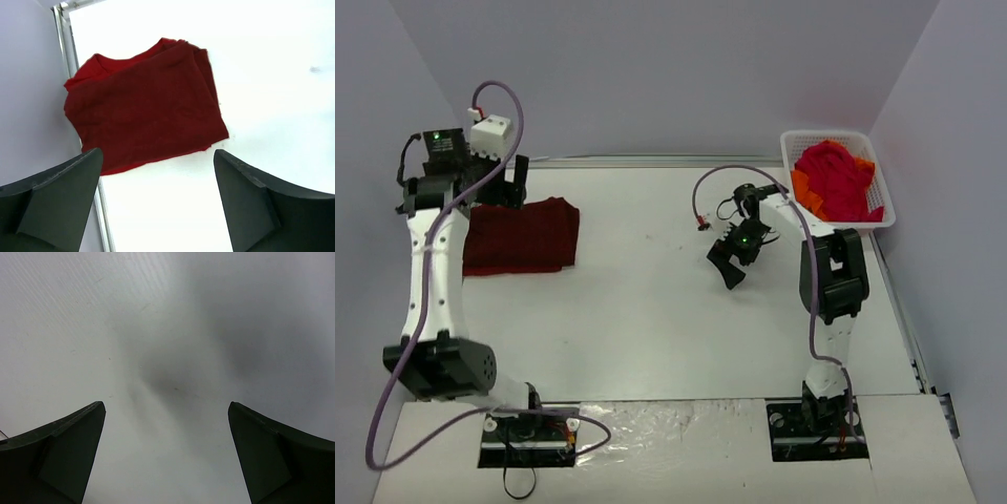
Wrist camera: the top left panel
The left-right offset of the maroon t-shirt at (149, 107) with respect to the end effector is 1 inch to the left.
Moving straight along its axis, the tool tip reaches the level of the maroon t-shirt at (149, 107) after 8 inches.
